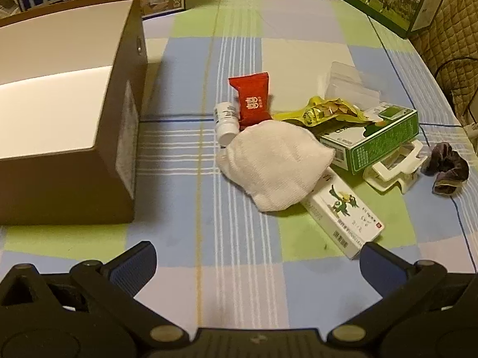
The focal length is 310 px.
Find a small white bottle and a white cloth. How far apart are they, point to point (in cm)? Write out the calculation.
Small white bottle: pixel (227, 127), depth ~ 32.7 cm
White cloth: pixel (276, 161), depth ~ 26.9 cm
Difference across the image ~ 6.1 cm
Depth difference = 32.7 - 26.9 = 5.8 cm
Straight-line distance = sqrt(difference across the image**2 + depth difference**2) = sqrt(6.1**2 + 5.8**2) = 8.4 cm
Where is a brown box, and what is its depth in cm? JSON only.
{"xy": [37, 95], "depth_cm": 35.4}
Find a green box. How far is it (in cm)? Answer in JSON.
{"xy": [360, 146], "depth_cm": 29.3}
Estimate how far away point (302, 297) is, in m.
0.255
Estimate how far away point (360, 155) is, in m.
0.297
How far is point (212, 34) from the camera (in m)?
0.456
